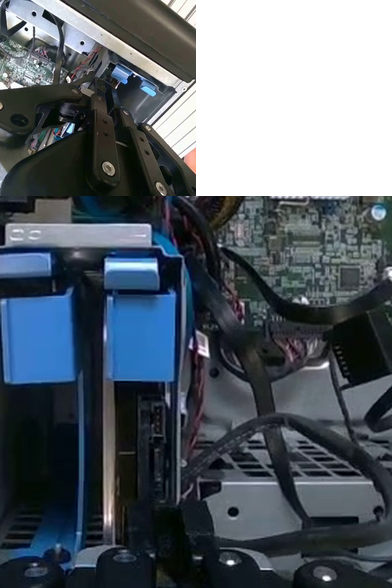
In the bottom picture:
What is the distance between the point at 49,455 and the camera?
0.985ft

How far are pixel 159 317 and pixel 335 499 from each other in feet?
0.401

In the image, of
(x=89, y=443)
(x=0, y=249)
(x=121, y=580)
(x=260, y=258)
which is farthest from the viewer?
(x=260, y=258)

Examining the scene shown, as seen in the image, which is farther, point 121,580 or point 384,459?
point 384,459

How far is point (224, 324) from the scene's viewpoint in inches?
8.01

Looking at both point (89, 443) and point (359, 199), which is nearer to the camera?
point (89, 443)

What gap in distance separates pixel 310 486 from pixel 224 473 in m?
0.036

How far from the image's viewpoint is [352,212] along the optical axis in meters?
0.308

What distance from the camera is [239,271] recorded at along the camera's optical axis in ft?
0.995

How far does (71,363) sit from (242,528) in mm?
113

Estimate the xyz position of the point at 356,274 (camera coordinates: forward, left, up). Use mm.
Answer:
(312, -87, 65)

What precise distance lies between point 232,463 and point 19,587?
157 millimetres

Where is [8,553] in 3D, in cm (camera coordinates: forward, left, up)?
(20.2, 7.0, -6.1)

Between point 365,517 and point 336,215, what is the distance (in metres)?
0.162

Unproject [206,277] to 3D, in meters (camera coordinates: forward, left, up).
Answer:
(0.212, -0.004, 0.044)

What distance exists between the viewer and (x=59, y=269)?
0.163m

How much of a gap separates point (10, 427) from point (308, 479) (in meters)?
0.131

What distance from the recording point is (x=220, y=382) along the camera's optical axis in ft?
1.052

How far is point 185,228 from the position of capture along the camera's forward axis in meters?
0.224

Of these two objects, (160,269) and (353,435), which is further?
(353,435)

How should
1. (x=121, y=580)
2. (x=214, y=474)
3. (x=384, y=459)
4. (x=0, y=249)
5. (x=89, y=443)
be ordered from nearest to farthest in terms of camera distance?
(x=121, y=580) → (x=0, y=249) → (x=89, y=443) → (x=214, y=474) → (x=384, y=459)

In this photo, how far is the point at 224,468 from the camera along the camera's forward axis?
0.809 feet

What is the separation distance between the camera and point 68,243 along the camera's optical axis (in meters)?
0.159
